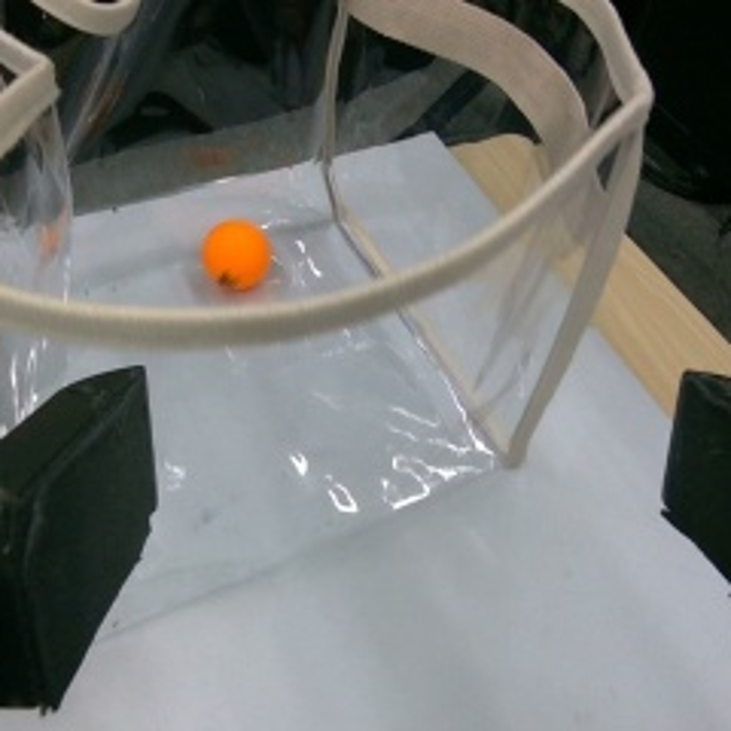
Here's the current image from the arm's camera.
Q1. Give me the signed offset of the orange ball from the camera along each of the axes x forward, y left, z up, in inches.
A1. [15.6, 2.8, 2.8]

